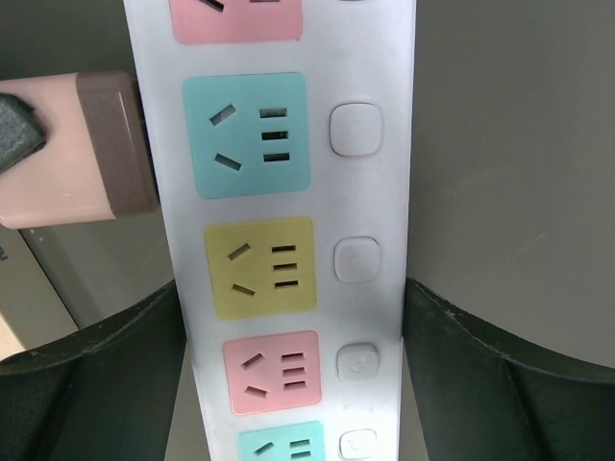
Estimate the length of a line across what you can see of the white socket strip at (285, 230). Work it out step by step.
True size ≈ 7.7 cm
Edge pixels: (166, 230), (406, 230)
Apparent size = 406 − 166 = 240 px
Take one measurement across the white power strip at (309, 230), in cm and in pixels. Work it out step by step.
True size ≈ 7.7 cm
Edge pixels: (166, 230), (406, 230)
Apparent size = 406 − 166 = 240 px
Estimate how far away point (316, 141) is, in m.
0.112
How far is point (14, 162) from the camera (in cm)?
10.2
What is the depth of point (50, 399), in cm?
6.3
